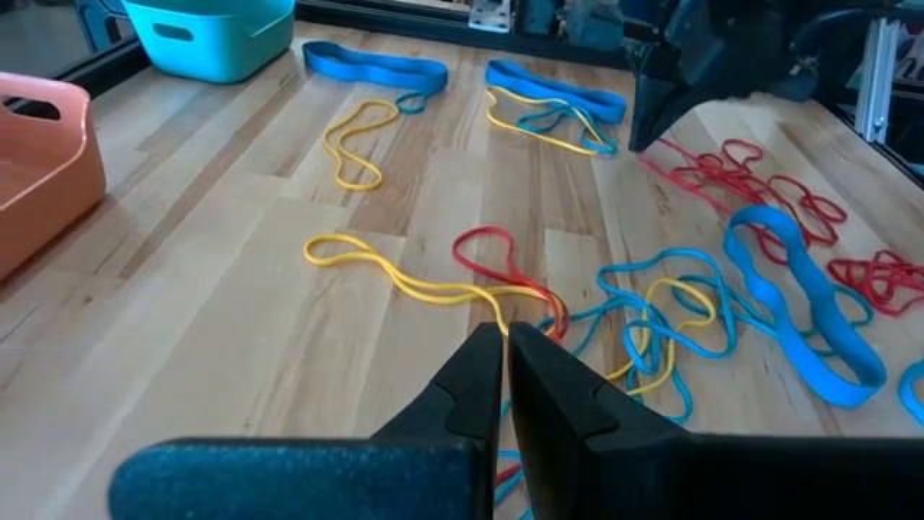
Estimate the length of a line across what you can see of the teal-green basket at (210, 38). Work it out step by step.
Actual size: about 13.6 cm
Edge pixels: (140, 41), (290, 41)
Size in the image = 290 - 140 = 150 px
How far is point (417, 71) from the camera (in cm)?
46.4
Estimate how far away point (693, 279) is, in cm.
29.2
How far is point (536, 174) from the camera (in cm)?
36.6
